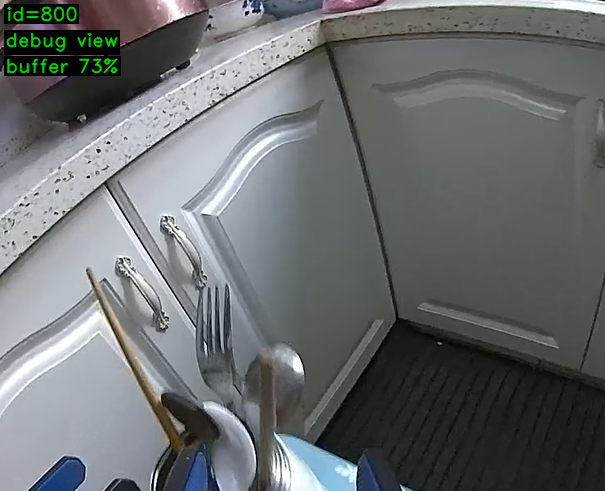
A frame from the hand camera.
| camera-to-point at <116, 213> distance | 43 centimeters |
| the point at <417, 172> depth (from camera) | 76 centimeters |
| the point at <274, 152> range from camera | 62 centimeters |
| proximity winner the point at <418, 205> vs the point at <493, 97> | the point at <493, 97> |
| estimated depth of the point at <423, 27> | 55 centimeters |
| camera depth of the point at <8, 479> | 33 centimeters |
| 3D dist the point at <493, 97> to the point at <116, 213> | 53 centimeters |
